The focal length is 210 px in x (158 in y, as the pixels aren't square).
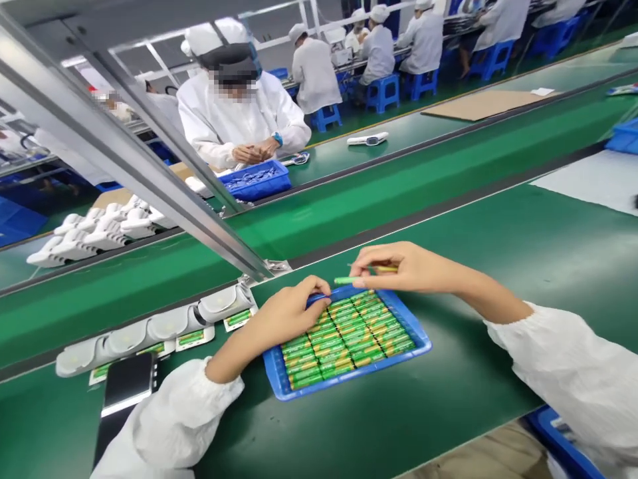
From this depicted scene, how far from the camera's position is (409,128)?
2.873ft

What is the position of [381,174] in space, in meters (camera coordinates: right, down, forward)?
(0.192, -0.263, 0.659)

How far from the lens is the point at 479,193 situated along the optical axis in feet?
1.73

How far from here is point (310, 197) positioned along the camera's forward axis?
63.7 centimetres

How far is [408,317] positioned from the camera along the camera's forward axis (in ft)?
0.90

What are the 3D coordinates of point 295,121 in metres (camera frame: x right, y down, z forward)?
(-0.103, -0.685, 0.926)

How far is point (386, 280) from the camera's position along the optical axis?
252 mm

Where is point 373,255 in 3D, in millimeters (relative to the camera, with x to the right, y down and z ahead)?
(69, 27, 271)

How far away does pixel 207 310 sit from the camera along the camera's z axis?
331 mm

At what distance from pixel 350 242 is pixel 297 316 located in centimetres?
27.3

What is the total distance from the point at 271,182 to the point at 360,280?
1.788ft

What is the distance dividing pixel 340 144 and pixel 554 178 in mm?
711

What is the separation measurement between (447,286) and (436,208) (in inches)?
13.68

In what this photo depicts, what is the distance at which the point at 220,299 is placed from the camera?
339 millimetres

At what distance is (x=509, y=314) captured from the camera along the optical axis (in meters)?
0.23

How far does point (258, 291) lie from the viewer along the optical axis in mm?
443
